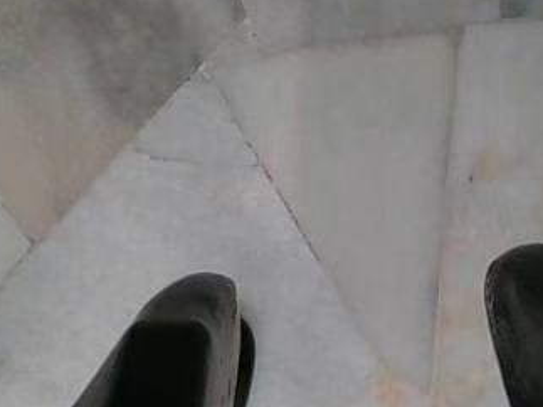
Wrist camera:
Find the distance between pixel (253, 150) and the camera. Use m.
around 0.625 metres
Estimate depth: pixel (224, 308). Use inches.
around 3.4 inches
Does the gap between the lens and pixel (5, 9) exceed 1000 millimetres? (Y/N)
N
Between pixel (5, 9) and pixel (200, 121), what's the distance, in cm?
around 20.6 centimetres
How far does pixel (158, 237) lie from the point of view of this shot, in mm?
around 621 millimetres
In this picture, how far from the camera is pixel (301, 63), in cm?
around 62.9 centimetres
